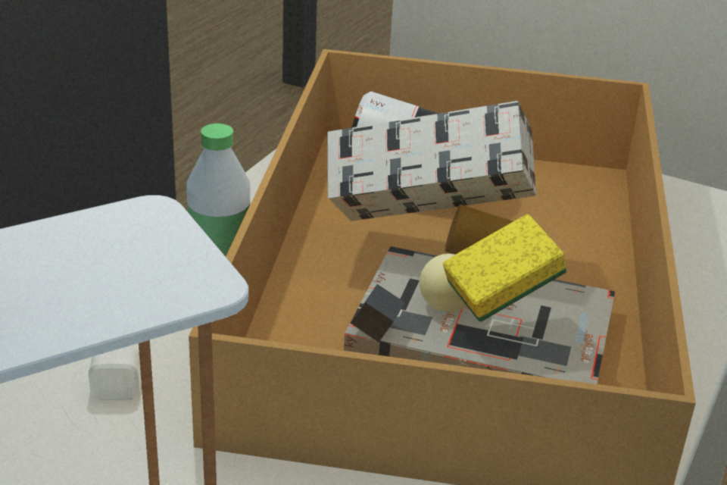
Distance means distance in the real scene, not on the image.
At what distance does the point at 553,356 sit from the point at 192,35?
313.2 centimetres

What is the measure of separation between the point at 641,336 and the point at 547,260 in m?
0.172

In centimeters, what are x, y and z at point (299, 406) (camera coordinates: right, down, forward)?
(-5.3, 13.5, 92.9)

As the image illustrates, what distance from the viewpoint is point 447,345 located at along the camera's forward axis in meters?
1.062

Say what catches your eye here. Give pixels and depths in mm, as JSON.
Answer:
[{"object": "plug", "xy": [115, 374], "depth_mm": 999}, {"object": "sponge", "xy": [504, 267], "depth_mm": 1027}]

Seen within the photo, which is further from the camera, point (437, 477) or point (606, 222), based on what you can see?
point (606, 222)

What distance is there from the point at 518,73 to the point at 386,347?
0.469 metres

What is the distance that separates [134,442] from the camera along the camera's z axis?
38.30 inches

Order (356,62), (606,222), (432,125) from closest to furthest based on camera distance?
(432,125) → (606,222) → (356,62)

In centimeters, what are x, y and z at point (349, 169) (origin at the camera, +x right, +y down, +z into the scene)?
(-1.4, -7.4, 114.3)

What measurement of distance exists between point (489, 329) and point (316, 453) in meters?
0.229

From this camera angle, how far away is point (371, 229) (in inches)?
50.31

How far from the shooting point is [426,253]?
3.918 feet

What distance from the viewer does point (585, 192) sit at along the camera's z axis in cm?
137.1

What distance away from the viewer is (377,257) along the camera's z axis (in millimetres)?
1230

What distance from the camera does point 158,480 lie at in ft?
2.699

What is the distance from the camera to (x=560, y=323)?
1.100 m

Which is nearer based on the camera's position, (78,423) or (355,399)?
(355,399)
